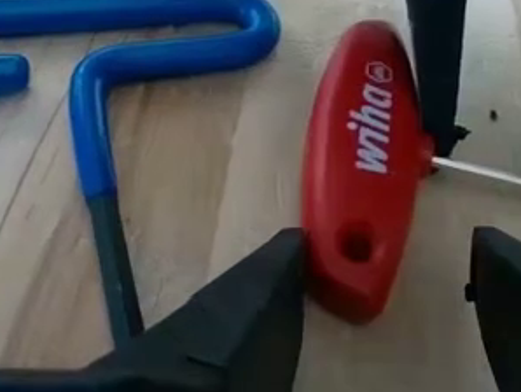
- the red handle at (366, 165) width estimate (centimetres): 2.3
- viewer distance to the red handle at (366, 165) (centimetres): 10.5
